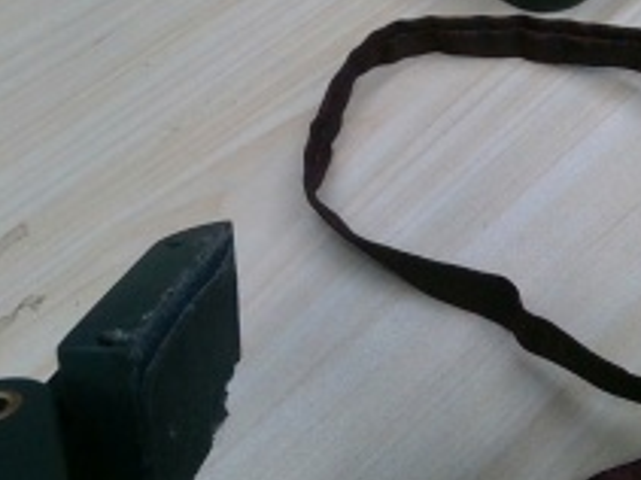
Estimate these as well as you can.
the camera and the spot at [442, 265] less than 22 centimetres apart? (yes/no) Yes.
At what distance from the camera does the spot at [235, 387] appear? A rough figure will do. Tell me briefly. It's 17 centimetres away.
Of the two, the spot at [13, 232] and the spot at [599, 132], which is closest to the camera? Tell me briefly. The spot at [599, 132] is closer.
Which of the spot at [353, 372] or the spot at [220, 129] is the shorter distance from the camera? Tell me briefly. Looks like the spot at [353, 372].
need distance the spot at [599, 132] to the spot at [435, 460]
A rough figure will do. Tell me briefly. 10 centimetres
